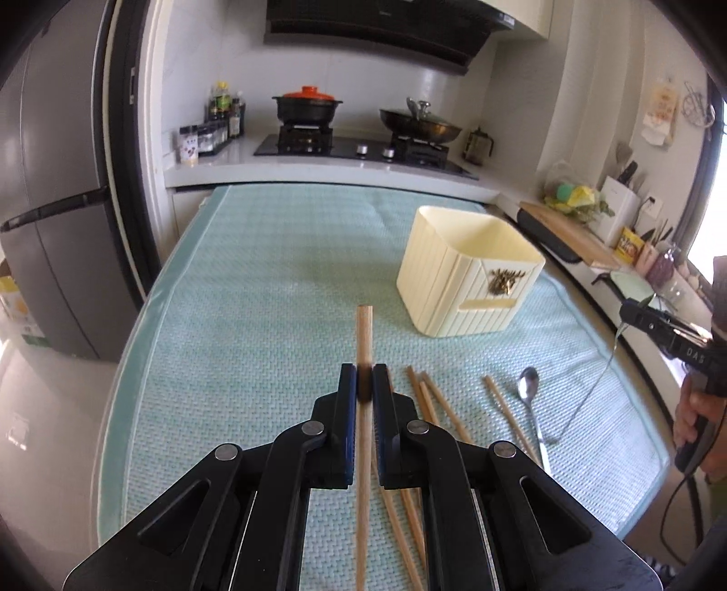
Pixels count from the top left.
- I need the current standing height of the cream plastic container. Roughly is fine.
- About 12 centimetres
